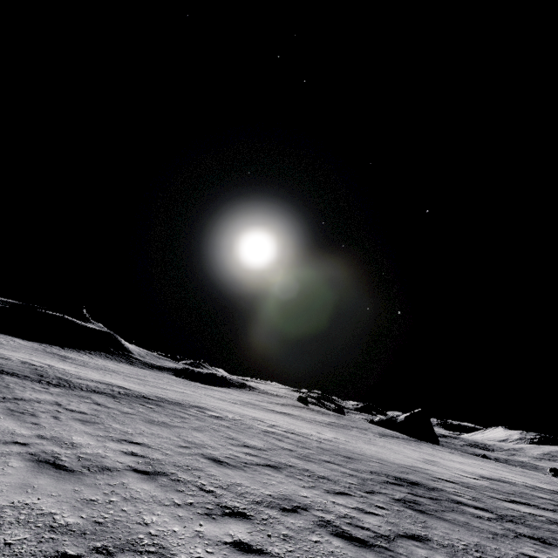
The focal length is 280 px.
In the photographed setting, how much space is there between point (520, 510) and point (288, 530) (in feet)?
40.8

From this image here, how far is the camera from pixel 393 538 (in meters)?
5.70

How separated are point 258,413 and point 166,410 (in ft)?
37.1

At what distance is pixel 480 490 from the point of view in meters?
13.5

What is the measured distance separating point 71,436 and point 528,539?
12.7 m

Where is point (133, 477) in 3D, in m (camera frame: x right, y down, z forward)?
(-2.89, 3.95, 5.55)

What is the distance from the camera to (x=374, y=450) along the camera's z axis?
1856 centimetres

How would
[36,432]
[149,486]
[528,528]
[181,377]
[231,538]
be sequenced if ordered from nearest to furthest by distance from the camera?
1. [231,538]
2. [149,486]
3. [36,432]
4. [528,528]
5. [181,377]

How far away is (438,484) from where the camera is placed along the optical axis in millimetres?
12484

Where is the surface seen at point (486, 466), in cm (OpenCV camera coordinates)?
(1976, 1786, 2652)

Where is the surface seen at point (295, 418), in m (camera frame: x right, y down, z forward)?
(1.57, 13.65, 27.22)

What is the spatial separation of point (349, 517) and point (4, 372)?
54.2ft

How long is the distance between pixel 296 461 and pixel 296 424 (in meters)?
13.6

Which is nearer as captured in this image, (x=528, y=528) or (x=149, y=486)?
(x=149, y=486)

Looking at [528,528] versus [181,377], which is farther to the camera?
[181,377]

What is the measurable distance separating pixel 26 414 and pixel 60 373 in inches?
498

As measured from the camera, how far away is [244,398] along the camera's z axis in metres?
38.8

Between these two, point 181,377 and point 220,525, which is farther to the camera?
point 181,377

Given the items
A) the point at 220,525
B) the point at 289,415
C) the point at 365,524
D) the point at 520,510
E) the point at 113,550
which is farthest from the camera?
the point at 289,415

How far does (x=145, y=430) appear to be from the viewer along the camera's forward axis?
9.32 metres

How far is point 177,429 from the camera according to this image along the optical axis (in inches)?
417

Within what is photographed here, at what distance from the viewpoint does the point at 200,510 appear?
4.90 metres

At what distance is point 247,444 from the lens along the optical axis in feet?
36.1
